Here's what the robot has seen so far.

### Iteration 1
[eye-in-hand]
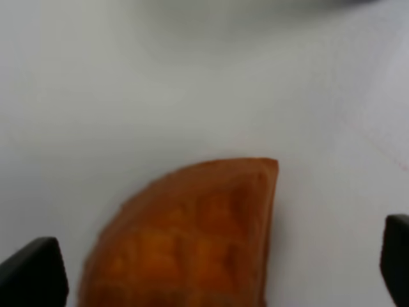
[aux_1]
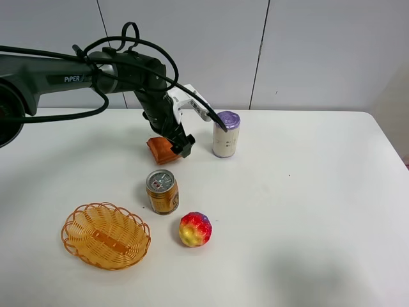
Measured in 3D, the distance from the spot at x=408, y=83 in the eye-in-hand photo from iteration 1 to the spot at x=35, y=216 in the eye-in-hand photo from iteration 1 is 0.168 meters.

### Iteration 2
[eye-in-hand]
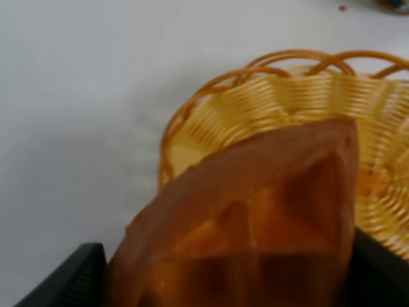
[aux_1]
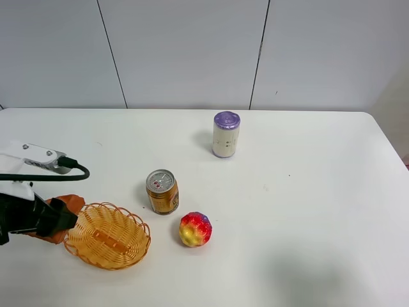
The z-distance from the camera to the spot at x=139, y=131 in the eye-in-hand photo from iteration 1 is 0.171 meters.

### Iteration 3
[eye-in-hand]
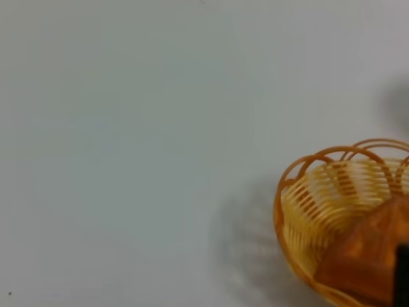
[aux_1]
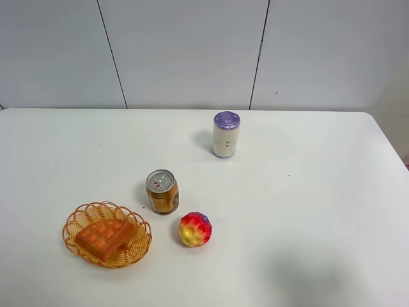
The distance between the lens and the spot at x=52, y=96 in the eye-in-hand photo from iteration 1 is 0.175 meters.
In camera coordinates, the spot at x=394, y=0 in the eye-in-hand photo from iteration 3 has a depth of 0.536 meters.
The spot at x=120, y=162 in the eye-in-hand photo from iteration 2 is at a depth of 0.204 meters.
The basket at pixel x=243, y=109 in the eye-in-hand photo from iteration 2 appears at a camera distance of 0.190 meters.
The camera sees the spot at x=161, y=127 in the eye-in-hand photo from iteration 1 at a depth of 0.170 meters.
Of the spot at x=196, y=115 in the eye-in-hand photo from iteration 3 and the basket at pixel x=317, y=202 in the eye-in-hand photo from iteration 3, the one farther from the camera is the spot at x=196, y=115 in the eye-in-hand photo from iteration 3.
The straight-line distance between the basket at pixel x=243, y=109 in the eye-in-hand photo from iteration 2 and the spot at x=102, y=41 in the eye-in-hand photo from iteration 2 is 0.085 meters.
